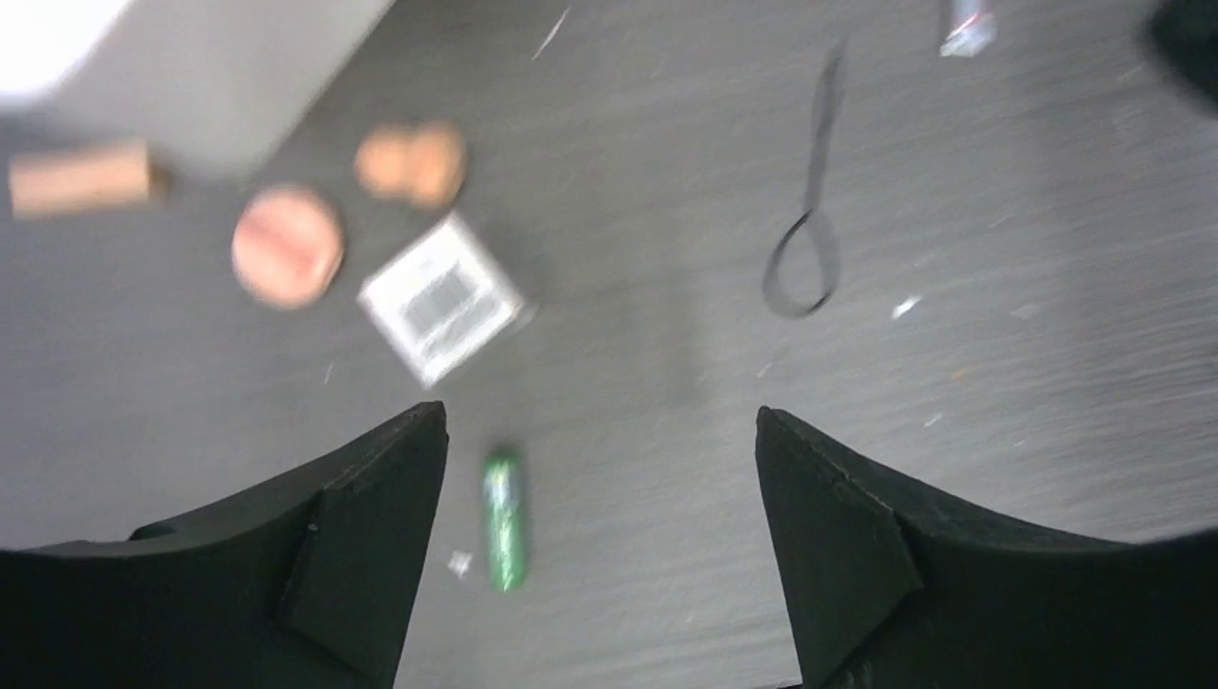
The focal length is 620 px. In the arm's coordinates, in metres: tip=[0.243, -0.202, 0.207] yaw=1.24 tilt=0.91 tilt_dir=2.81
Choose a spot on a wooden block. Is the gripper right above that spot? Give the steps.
Wooden block: at (95, 178)
Spot straight below the gripper: (601, 394)
Gap right in the image ~ -0.270 m
Gap up in the image ~ 0.115 m
Image right, in the arm's axes = (cos(yaw), sin(yaw)) = (cos(1.24), sin(1.24)) = (0.325, 0.946)
Image up, in the arm's axes = (-sin(yaw), cos(yaw)) = (-0.946, 0.325)
Move = gap right * image right + gap up * image up = -0.270 * (0.325, 0.946) + 0.115 * (-0.946, 0.325) = (-0.197, -0.218) m
Goal = tip + move = (0.243, -0.202) + (-0.197, -0.218) = (0.046, -0.420) m
Length of the move = sqrt((-0.197)**2 + (-0.218)**2) = 0.294 m
Lined up (within 0.02 m)? 0.294 >= 0.02, so no
